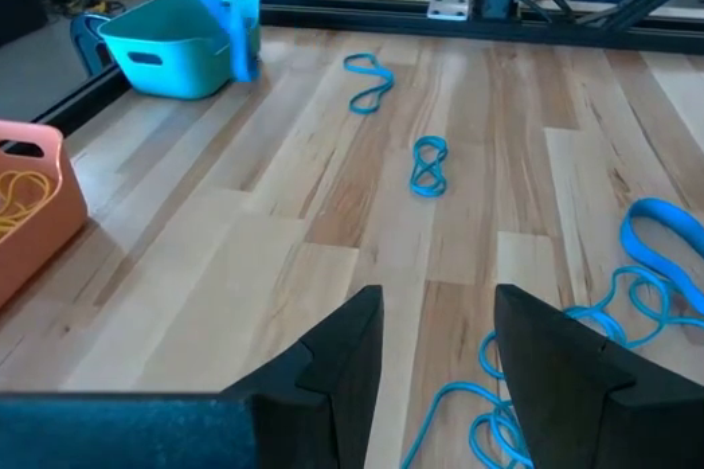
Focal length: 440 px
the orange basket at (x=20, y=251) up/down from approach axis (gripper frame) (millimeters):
37 down
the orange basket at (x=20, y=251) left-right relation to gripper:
left
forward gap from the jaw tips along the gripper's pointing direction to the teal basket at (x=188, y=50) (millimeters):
309
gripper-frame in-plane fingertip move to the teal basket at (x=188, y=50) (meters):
0.199 left; 0.075 up
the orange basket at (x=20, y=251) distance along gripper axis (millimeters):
123
